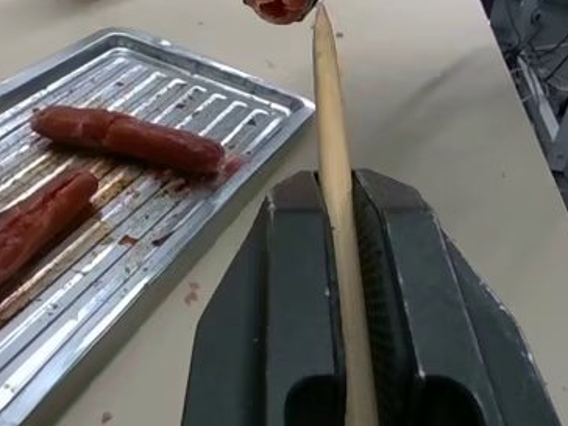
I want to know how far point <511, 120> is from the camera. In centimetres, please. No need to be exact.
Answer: The camera is 36 centimetres from point <511, 120>.
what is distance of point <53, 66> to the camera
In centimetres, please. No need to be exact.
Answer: 35 centimetres.
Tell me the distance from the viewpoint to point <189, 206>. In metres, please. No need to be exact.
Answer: I'd estimate 0.27 metres.
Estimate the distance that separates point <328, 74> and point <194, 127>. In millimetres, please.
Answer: Looks like 195 millimetres.
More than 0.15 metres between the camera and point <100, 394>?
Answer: Yes.
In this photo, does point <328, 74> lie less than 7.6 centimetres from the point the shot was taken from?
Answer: No.
